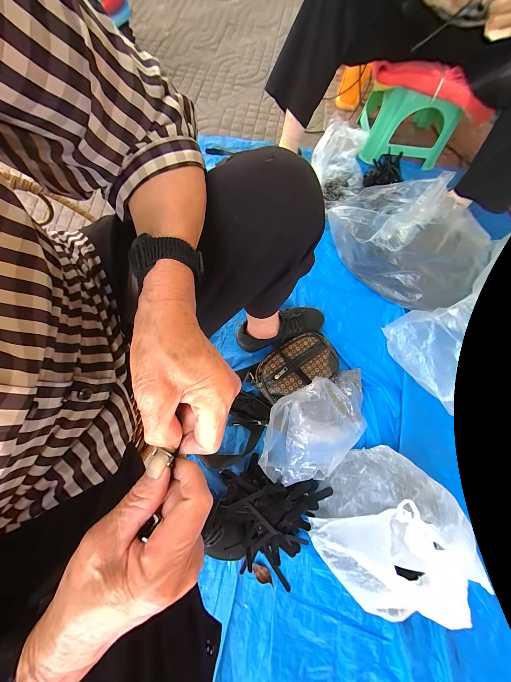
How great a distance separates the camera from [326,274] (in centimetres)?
71.3

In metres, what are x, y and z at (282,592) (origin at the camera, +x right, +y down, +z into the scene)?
(0.060, 0.562, 0.524)

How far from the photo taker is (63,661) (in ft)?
0.419

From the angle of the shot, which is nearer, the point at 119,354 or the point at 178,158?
the point at 178,158

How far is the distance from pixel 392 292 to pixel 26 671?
0.802 metres

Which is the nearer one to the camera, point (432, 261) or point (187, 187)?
point (187, 187)

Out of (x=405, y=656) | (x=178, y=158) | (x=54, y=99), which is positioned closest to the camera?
(x=54, y=99)

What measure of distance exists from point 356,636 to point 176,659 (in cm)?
51.2

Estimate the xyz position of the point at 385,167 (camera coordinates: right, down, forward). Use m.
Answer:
(0.401, -0.534, 0.722)

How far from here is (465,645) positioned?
1.572 feet

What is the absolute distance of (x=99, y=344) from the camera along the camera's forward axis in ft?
0.804

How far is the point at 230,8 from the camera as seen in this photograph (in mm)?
1127

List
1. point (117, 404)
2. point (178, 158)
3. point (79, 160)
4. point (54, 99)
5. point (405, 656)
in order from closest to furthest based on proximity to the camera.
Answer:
point (54, 99), point (79, 160), point (178, 158), point (117, 404), point (405, 656)

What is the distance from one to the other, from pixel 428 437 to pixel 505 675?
43.4 cm

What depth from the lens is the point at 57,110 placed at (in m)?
0.150

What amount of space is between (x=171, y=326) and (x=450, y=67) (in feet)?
3.000

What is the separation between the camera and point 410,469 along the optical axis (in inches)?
20.81

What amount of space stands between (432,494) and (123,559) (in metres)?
0.630

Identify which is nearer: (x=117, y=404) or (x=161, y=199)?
(x=161, y=199)

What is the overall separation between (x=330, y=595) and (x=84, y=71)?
873 mm

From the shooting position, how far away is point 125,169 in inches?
7.95

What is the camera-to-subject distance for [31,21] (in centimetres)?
12.2

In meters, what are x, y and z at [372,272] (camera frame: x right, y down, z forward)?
(0.325, -0.191, 0.651)
